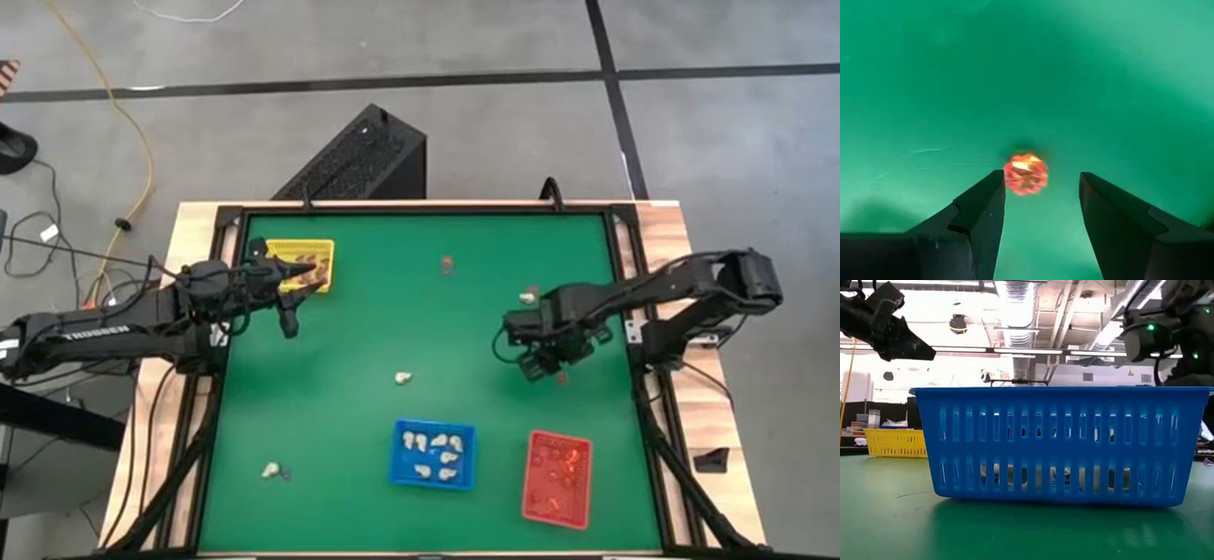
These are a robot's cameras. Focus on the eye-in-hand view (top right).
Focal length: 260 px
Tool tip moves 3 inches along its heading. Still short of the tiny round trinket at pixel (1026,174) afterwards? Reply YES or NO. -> NO.
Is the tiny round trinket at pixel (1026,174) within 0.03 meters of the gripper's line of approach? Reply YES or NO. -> YES.
